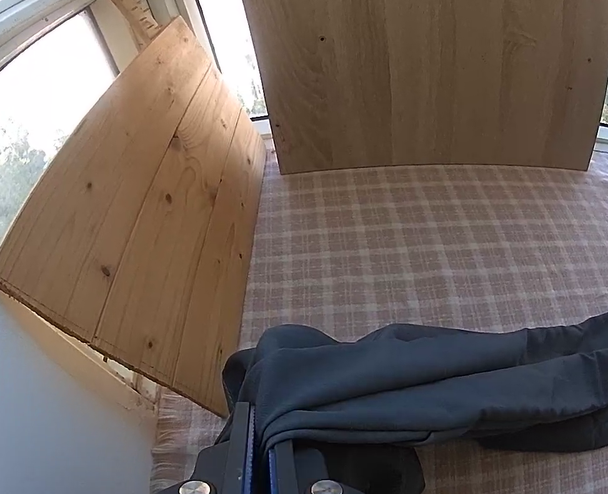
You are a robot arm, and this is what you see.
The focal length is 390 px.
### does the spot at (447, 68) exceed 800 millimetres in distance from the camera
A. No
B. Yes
A

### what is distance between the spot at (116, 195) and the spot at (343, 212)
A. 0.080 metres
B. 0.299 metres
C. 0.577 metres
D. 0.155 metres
B

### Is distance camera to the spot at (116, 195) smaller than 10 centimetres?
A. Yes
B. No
B

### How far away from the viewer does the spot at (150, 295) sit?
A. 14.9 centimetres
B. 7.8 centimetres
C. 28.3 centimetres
C

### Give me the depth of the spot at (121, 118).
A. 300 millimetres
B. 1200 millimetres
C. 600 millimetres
A

